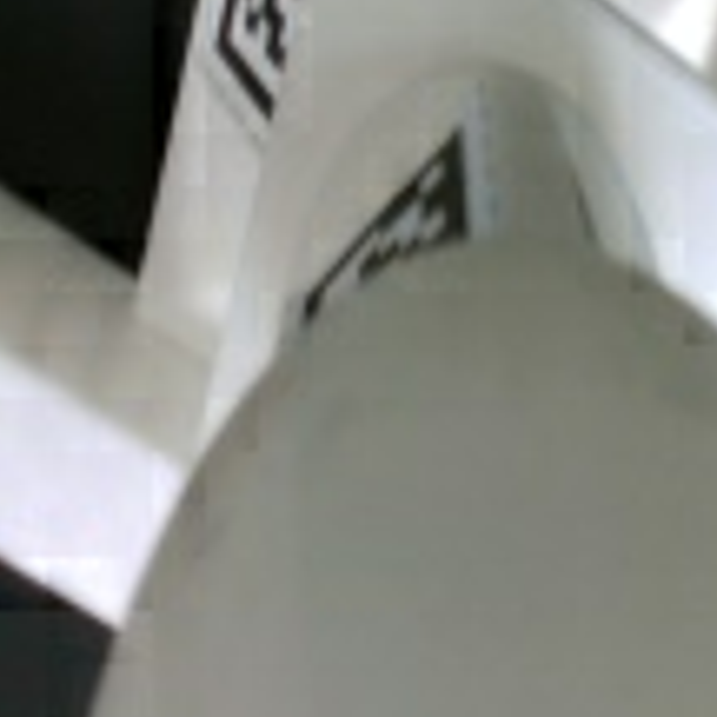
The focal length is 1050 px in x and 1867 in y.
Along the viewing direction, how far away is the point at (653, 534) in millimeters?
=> 63 mm
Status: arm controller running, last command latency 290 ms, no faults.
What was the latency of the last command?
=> The last command latency was 290 ms.
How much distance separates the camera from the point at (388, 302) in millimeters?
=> 72 mm
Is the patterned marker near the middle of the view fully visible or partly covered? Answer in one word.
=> Covered
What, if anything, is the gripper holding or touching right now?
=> Can't tell from this view
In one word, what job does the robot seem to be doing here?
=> Unclear
